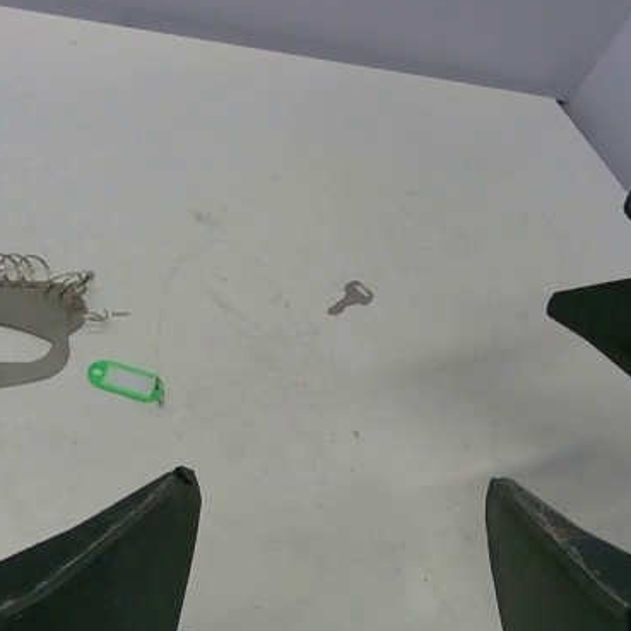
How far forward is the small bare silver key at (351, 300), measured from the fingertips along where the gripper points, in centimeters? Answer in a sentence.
To be level with the small bare silver key at (351, 300), the gripper must still advance 35.0 cm.

